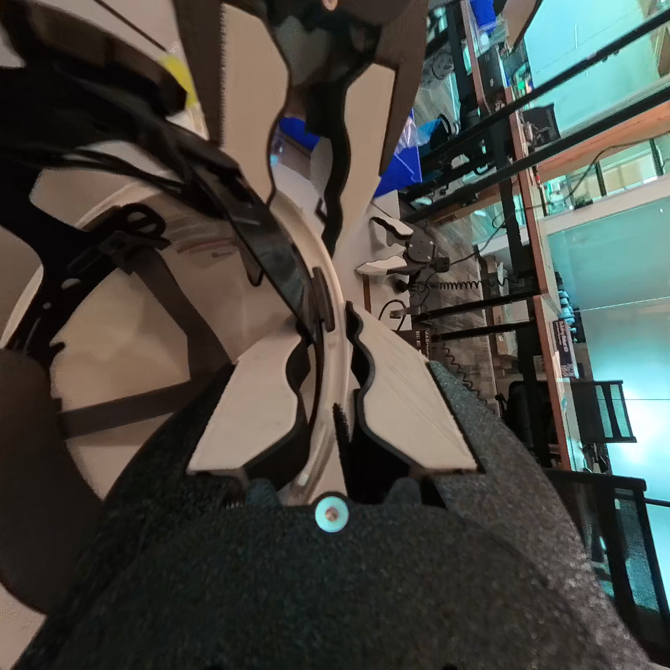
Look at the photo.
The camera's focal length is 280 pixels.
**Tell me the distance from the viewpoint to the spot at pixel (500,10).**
97.5 inches

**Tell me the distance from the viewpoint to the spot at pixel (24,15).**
3.1 inches

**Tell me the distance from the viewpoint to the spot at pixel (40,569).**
7.3 inches

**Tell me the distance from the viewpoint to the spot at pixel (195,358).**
9.9 inches

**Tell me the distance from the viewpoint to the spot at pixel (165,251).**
8.0 inches

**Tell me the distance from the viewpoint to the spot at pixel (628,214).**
110.8 inches

